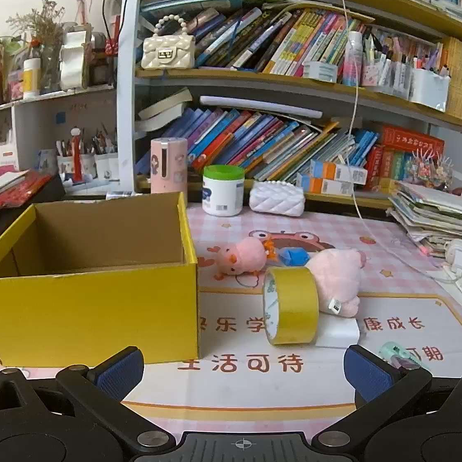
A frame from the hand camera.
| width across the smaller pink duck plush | 2.0 inches. |
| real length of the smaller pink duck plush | 3.0 inches. |
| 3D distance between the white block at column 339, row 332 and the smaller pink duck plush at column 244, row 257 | 7.1 inches. |
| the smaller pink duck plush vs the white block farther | The smaller pink duck plush. |
